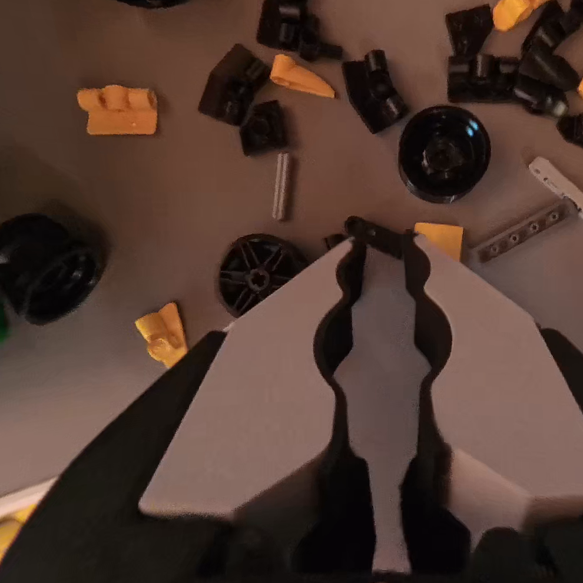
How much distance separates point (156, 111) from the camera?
0.181 m

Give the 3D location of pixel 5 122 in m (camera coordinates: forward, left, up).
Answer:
(0.196, 0.097, 0.061)

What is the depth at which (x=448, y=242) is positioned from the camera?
0.519 ft

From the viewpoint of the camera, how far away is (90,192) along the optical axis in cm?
19.0

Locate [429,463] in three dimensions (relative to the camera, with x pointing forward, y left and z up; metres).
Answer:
(0.075, -0.024, -0.028)

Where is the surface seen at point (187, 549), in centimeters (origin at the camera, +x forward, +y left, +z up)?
(6.4, 1.1, -3.2)

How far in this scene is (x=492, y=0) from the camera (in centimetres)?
15.7

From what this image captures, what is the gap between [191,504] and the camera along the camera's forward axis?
69mm

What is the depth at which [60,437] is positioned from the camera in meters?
0.194

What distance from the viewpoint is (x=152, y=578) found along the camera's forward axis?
0.202ft

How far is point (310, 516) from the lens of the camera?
73mm

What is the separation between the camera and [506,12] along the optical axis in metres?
0.152
